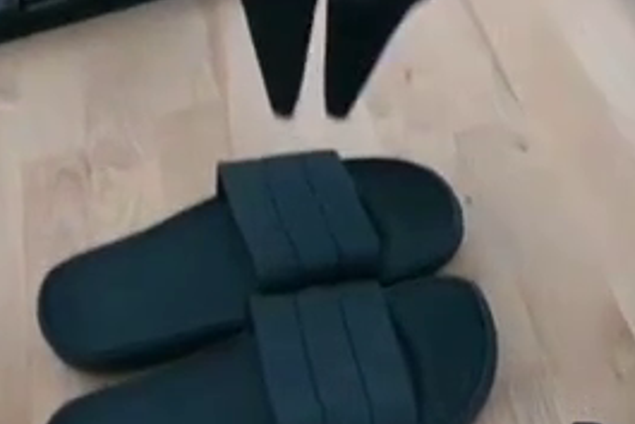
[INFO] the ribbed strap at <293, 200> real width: 0.068 m
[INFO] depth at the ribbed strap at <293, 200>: 0.412 m
